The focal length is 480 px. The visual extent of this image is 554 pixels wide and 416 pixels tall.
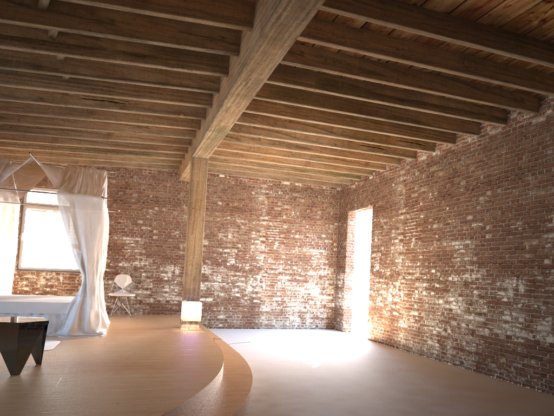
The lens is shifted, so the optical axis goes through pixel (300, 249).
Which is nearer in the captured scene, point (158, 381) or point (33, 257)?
point (158, 381)

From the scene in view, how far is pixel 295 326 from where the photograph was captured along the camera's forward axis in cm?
1205

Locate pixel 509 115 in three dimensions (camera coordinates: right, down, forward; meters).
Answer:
(3.06, -1.97, 7.01)

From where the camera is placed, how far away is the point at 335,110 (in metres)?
6.75

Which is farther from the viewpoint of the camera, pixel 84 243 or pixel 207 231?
pixel 207 231

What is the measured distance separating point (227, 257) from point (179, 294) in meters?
1.41

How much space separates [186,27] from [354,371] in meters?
4.92

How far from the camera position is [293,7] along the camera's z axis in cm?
372

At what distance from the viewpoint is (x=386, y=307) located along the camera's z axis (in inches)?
392

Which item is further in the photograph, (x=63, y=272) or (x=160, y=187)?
(x=160, y=187)

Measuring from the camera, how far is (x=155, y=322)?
9.34 meters

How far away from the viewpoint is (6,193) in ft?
27.1

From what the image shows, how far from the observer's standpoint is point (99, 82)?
20.5ft

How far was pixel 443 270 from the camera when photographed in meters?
8.22

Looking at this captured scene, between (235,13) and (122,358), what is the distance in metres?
3.89

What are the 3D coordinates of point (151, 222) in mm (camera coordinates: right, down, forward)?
(-3423, -618, 10953)

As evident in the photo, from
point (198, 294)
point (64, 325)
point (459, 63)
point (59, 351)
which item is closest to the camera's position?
point (459, 63)

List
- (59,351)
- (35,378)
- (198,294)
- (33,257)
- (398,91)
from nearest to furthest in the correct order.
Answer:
(35,378) < (59,351) < (398,91) < (198,294) < (33,257)

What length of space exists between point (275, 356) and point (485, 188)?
4.29 m

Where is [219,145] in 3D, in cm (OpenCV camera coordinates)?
(-156, -197, 913)

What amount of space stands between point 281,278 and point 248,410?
7.32 m

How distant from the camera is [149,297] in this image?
10.9 meters

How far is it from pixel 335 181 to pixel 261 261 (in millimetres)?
2693
